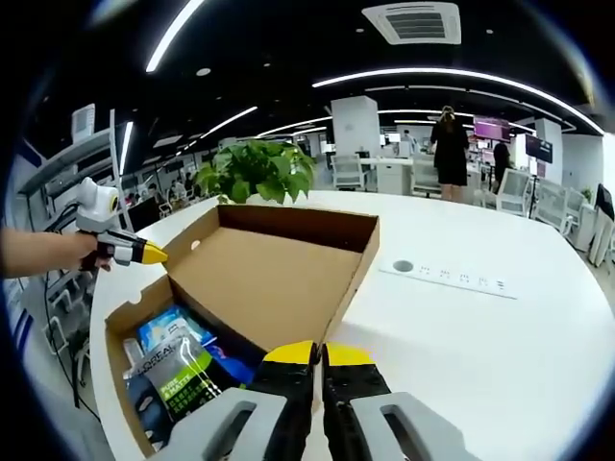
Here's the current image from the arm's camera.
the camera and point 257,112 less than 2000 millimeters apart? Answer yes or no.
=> no
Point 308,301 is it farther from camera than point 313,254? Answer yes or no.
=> no
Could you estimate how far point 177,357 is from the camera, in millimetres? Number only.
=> 154
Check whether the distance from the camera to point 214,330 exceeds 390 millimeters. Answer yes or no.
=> no
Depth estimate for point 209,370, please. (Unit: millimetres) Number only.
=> 145
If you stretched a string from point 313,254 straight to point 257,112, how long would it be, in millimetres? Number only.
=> 5855
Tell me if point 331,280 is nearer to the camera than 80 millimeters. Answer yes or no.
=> no
